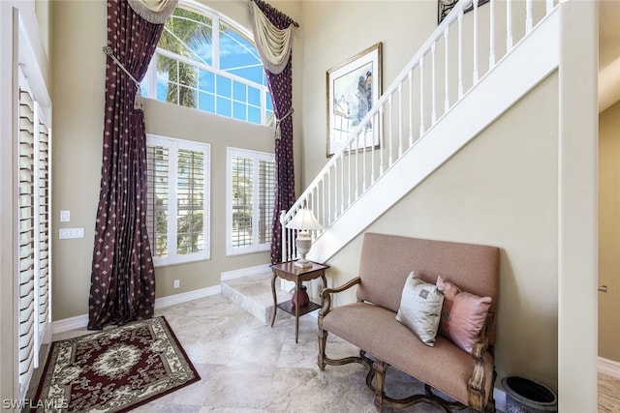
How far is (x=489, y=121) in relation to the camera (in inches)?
74.9

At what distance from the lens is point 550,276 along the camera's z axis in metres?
1.69

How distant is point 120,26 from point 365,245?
3807mm

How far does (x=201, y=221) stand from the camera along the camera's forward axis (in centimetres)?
392

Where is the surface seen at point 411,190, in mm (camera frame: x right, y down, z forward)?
(904, -147, 2355)

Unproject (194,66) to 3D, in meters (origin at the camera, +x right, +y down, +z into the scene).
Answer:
(-1.74, -2.11, 3.96)

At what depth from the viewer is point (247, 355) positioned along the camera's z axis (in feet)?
8.08

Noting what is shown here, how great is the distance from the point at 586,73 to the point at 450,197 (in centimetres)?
103

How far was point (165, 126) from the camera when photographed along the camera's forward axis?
3.58 metres

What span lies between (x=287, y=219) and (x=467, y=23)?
317 cm

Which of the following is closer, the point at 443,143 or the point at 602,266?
the point at 443,143

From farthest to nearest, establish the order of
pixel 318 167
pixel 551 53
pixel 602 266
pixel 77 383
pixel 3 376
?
pixel 318 167
pixel 602 266
pixel 77 383
pixel 551 53
pixel 3 376

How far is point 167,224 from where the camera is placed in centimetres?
361

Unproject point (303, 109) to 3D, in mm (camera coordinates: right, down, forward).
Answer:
(-121, -1861, 5066)

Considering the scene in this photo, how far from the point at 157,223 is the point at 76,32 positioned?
2.32 m

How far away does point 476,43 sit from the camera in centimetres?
199

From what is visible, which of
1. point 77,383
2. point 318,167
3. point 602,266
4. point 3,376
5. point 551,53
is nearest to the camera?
point 3,376

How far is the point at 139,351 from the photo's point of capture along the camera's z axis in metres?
2.49

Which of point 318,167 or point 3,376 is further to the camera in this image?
point 318,167

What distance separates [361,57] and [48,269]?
4722mm

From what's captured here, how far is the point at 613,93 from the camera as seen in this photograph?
239cm

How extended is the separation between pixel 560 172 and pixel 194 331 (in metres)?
3.39
